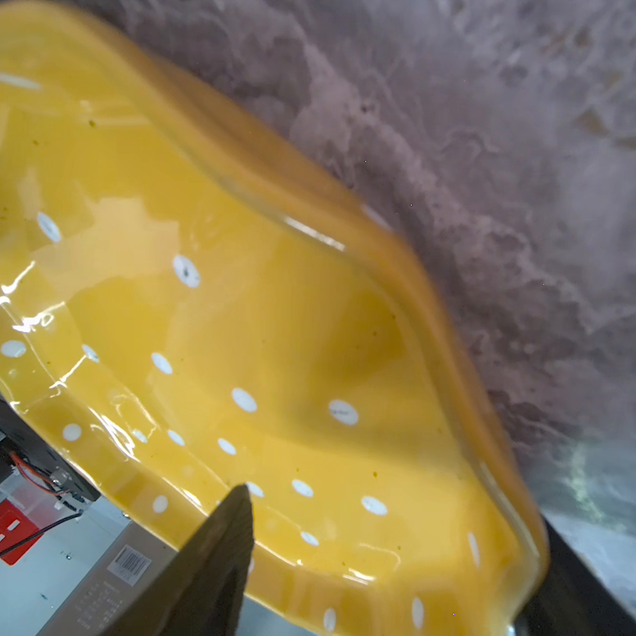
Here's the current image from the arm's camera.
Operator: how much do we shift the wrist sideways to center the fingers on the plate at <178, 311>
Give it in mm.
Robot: left 54 mm
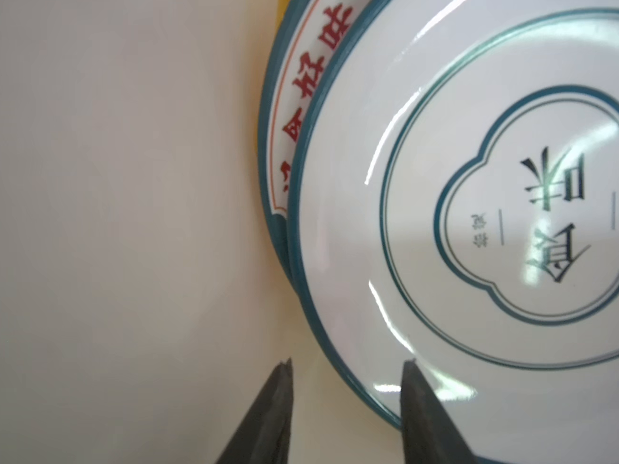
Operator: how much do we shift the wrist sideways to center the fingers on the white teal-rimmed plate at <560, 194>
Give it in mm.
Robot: right 79 mm
